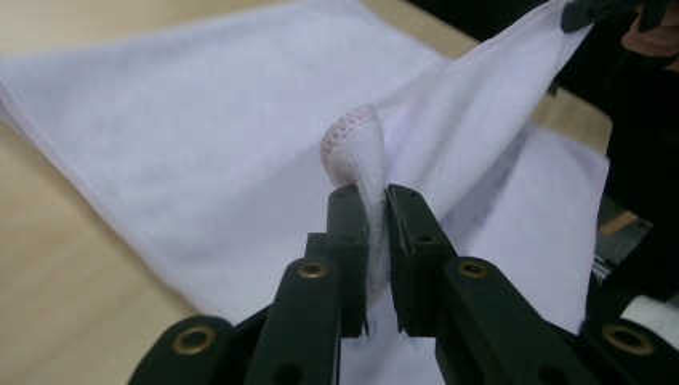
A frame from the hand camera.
In this picture, how far from the camera is the spot at (x=396, y=206)? roughly 9.3 centimeters
Of the spot at (x=311, y=210) and the spot at (x=132, y=273), which lies nearer to the camera? the spot at (x=132, y=273)
From this vantage point, how far off is the spot at (x=20, y=316)? roughly 14.9 centimeters
Distance, the spot at (x=396, y=206) to the spot at (x=16, y=251)? roughly 18.5 centimeters
So how far away from us is the spot at (x=16, y=251) in this picture? roughly 16.5 centimeters
